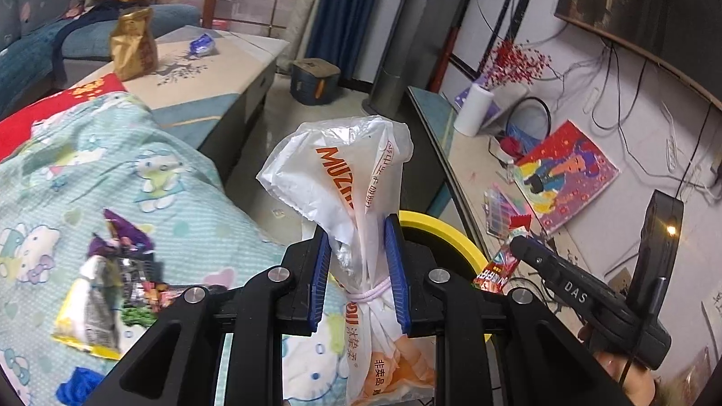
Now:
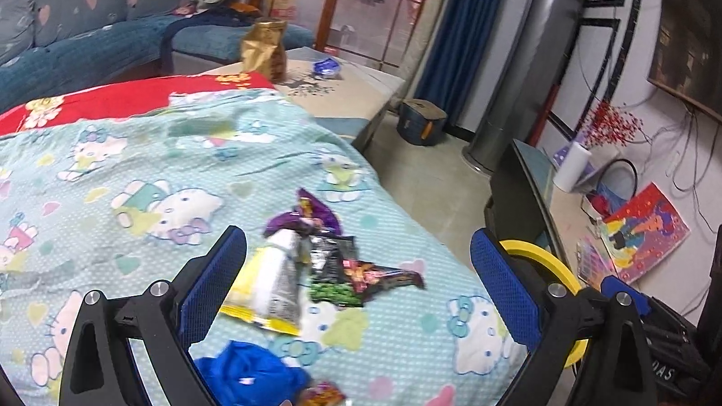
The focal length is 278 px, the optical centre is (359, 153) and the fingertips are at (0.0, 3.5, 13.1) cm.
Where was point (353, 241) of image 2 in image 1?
[155, 258]
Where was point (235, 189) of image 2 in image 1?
[68, 218]
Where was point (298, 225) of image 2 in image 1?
[104, 249]
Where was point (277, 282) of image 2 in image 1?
[86, 312]
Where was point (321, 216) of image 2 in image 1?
[128, 234]
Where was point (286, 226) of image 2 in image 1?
[98, 251]
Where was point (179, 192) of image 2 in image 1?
[31, 232]
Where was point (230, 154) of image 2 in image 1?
[61, 183]
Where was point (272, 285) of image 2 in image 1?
[83, 315]
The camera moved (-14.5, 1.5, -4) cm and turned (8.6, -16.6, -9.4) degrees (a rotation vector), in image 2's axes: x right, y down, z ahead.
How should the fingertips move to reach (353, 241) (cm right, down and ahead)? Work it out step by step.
Match in image 1: (155, 258)
Lens distortion: too large to triangulate
Depth by eye ≈ 26.7 cm
Right of the camera ≈ -0.5 cm
Down from the camera ≈ 8.8 cm
From the fingertips = (right, down, depth) - fingertips = (-0.5, 8.8, 26.7) - (0.0, 3.5, 13.1) = (-0.5, 5.3, 13.6) cm
Between the fingers? no
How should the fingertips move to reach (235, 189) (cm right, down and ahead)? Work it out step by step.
Match in image 1: (68, 218)
Lens distortion: too large to triangulate
Depth by eye ≈ 30.1 cm
Right of the camera ≈ -14.4 cm
Down from the camera ≈ 4.2 cm
From the fingertips = (right, down, depth) - fingertips = (-14.4, 4.2, 30.1) - (0.0, 3.5, 13.1) = (-14.4, 0.7, 17.0) cm
Between the fingers? no
